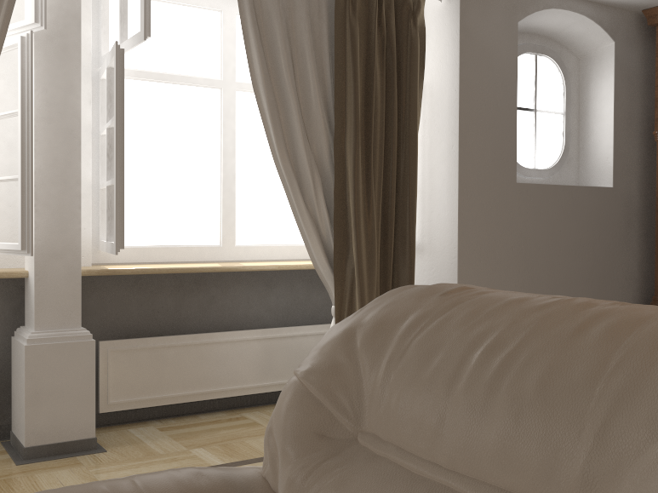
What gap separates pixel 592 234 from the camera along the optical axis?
173 inches

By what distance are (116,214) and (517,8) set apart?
93.2 inches

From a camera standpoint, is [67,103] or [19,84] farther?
[67,103]

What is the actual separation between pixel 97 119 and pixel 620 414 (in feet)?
11.3

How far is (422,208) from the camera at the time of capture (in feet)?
13.3

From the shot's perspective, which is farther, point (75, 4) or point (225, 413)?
point (225, 413)

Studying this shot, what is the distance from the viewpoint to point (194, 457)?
327cm

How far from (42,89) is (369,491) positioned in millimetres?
2708

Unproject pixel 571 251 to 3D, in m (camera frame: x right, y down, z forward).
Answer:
(1.37, 0.03, 4.30)

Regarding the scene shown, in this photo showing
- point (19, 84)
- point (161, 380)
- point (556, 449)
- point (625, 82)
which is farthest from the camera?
point (625, 82)

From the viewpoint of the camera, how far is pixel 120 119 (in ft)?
10.6

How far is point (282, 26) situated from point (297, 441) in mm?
2550

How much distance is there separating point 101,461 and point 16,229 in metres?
1.16

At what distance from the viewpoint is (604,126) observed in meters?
4.53

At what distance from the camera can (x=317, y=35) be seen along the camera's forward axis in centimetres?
357

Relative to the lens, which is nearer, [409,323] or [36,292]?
[409,323]

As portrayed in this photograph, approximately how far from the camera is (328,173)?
362cm

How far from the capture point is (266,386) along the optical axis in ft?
13.6

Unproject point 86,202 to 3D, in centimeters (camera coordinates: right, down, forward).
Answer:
(-120, -22, 370)

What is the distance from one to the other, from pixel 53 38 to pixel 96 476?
1859 mm

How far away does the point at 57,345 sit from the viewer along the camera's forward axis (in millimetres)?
3247

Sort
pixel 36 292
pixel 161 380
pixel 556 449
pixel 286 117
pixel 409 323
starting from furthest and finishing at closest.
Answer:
pixel 161 380
pixel 286 117
pixel 36 292
pixel 409 323
pixel 556 449

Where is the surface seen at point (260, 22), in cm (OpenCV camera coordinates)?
(-31, -102, 344)
